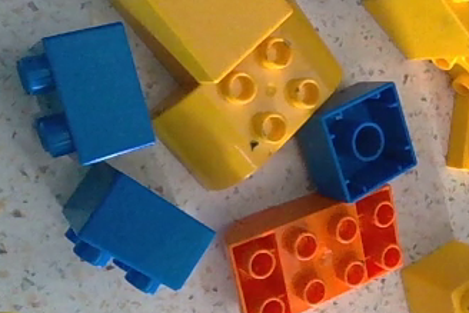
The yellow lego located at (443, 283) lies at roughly 0.210 m from the camera.
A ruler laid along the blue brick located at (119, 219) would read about 0.039 m.
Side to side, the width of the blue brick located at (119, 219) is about 0.019 m.
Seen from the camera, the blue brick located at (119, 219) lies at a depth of 0.139 m.
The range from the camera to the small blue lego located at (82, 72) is 0.132 m.
